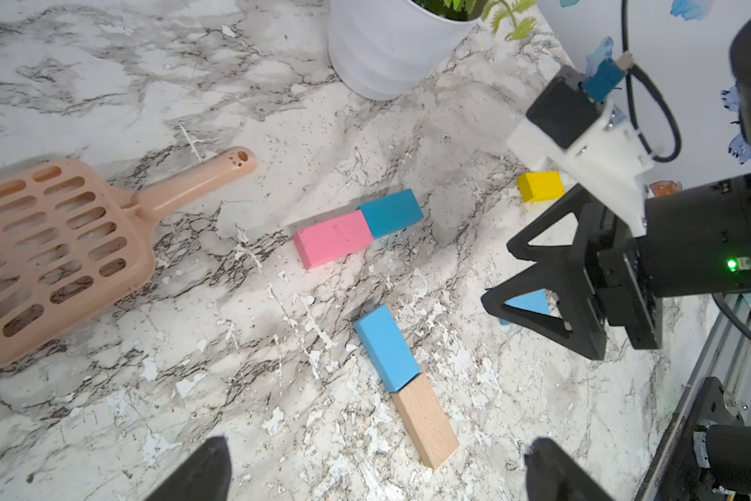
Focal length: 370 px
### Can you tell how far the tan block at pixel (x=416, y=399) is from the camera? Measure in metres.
0.283m

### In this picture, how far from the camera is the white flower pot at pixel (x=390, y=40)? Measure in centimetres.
29.7cm

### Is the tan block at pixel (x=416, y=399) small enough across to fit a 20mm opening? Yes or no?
no

